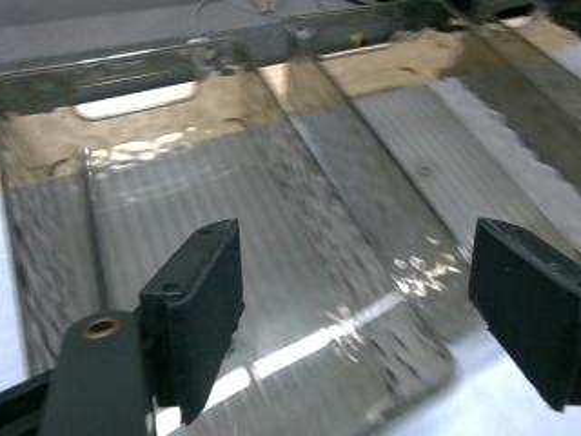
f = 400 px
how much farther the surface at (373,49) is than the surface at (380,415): 15.1 centimeters
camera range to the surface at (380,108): 36.7 centimeters
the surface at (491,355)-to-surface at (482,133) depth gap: 10.2 centimeters
